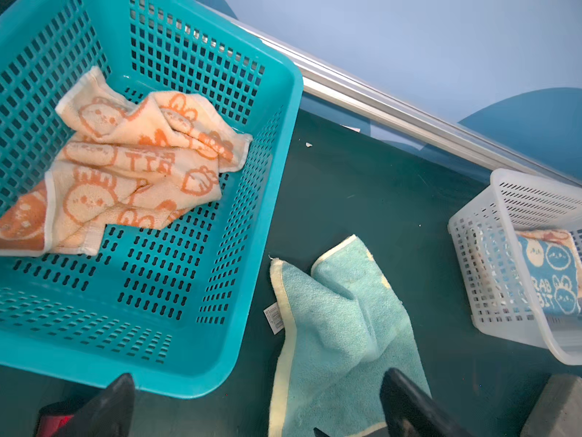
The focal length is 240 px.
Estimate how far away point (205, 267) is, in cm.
29.0
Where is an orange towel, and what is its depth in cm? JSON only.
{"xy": [140, 162], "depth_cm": 26.8}
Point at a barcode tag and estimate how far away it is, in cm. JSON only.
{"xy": [271, 311], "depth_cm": 30.5}
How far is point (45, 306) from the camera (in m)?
0.208
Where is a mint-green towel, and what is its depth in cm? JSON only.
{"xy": [348, 331], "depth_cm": 31.1}
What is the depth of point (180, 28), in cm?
27.4
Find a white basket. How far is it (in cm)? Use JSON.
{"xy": [525, 202], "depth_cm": 44.0}
